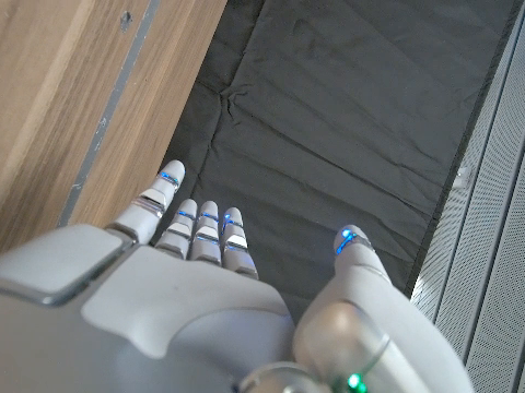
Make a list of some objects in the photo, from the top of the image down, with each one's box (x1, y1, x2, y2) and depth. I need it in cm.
- black fabric sheet: [165, 0, 514, 321], 68.9 cm
- brown wooden panel: [71, 0, 226, 225], 32.9 cm
- gray perforated metal panel: [411, 3, 525, 321], 149.2 cm

